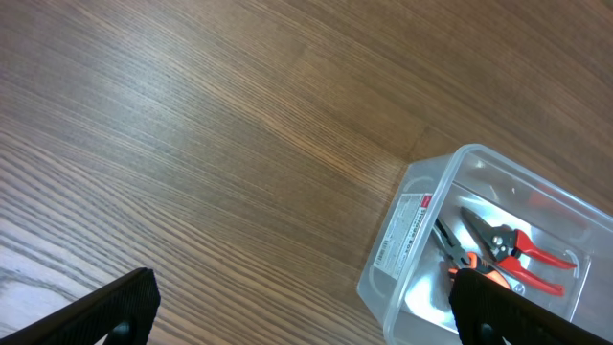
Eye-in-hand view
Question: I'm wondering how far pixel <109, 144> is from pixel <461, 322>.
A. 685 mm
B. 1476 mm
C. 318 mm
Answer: C.

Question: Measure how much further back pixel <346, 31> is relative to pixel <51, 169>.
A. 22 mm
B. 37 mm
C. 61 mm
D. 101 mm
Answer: C.

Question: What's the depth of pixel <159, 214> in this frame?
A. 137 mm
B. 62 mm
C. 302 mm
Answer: C.

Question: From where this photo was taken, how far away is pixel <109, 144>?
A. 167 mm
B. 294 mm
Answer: B.

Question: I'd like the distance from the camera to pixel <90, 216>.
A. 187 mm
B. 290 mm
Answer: B.

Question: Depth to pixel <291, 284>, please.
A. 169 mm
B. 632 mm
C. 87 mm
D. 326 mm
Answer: D.

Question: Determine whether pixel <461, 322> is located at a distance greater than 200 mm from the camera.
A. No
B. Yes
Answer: A.

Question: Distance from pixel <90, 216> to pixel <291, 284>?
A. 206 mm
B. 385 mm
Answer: A.

